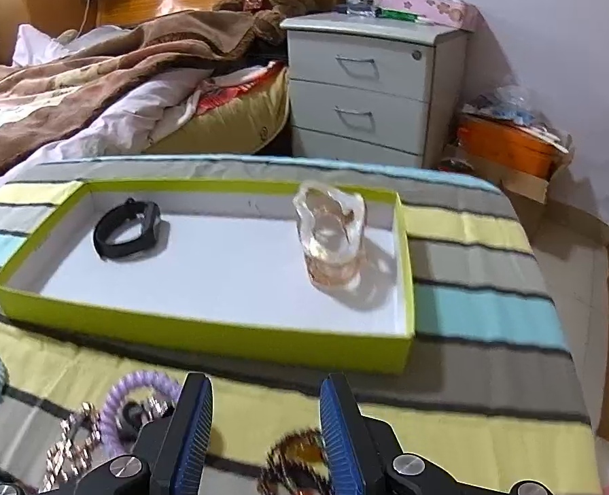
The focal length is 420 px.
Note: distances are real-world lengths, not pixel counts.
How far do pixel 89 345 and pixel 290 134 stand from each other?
1016mm

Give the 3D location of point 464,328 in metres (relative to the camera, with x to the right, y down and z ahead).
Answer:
(0.103, 0.050, 0.250)

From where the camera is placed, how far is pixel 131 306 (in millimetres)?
260

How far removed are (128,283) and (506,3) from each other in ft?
4.38

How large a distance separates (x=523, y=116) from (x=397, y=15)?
471 mm

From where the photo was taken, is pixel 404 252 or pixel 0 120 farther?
pixel 0 120

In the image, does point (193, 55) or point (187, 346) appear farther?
point (193, 55)

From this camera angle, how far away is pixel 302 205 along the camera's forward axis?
0.960ft

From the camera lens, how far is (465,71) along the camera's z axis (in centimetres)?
120.7

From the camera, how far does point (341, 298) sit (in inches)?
10.65

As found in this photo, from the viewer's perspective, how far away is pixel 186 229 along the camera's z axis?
0.33 meters

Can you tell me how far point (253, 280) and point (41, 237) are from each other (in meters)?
0.18

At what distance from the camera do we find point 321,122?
109.7cm

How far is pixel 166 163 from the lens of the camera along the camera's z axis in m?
0.44

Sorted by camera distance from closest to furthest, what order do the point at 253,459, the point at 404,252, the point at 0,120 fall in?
1. the point at 253,459
2. the point at 404,252
3. the point at 0,120

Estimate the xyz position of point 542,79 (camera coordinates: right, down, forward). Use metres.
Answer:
(0.757, -0.539, 1.093)

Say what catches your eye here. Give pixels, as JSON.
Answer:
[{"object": "brown beaded bracelet", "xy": [300, 480]}]

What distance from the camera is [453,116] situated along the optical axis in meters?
1.19
